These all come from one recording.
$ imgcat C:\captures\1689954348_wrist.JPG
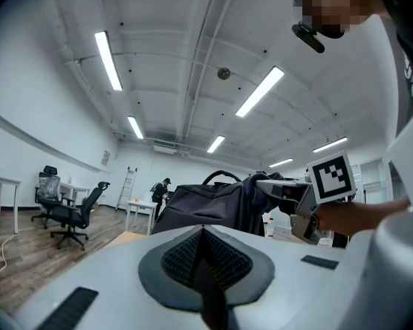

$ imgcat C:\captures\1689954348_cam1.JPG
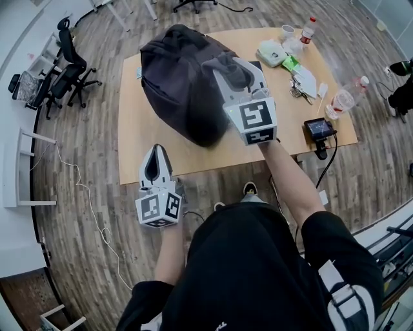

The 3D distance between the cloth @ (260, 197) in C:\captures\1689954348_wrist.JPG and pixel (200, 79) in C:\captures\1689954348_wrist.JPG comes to 2.72 m.
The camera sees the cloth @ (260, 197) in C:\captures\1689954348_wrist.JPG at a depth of 0.24 m.
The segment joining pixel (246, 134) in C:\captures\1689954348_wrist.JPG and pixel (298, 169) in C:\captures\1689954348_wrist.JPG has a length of 3.12 m.
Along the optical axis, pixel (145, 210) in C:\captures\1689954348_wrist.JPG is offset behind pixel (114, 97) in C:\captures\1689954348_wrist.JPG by 1.68 m.
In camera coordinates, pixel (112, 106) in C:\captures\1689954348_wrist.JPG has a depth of 2.70 m.
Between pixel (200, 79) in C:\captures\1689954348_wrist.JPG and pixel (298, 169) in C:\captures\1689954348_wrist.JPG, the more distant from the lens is pixel (298, 169) in C:\captures\1689954348_wrist.JPG.
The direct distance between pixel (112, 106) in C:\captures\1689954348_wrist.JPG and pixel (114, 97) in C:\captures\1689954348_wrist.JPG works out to 0.45 m.
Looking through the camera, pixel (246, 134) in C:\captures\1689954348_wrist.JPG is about 4.32 m away.
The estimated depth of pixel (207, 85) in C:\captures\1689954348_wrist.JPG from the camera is 2.46 m.
